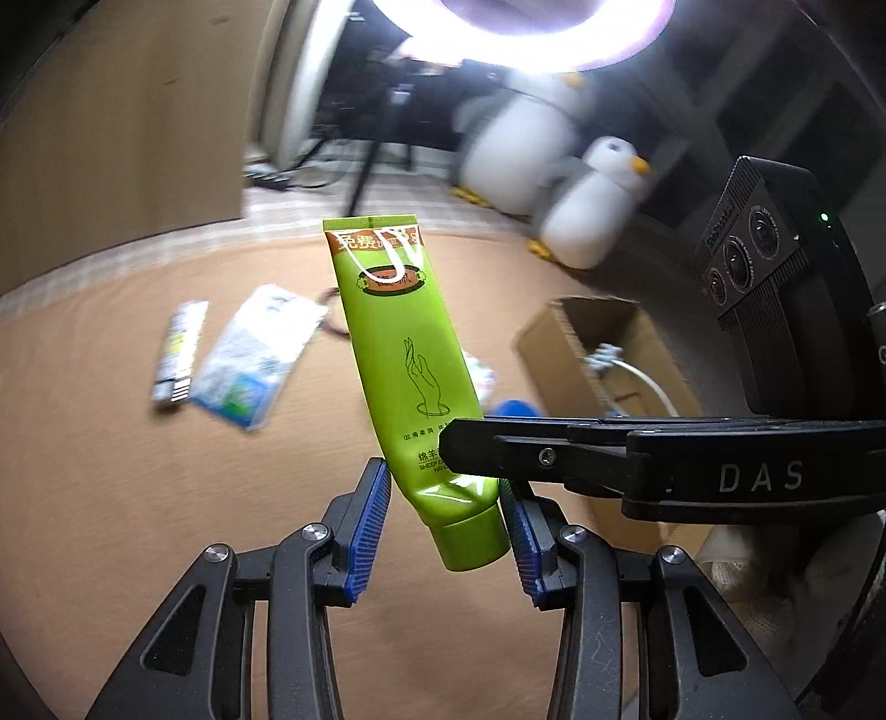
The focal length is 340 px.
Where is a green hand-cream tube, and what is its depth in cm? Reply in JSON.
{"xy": [410, 355], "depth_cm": 12.6}
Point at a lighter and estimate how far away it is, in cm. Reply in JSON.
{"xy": [178, 355], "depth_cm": 17.9}
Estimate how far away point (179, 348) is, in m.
0.181
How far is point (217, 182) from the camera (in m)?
0.227
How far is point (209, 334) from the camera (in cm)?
20.5
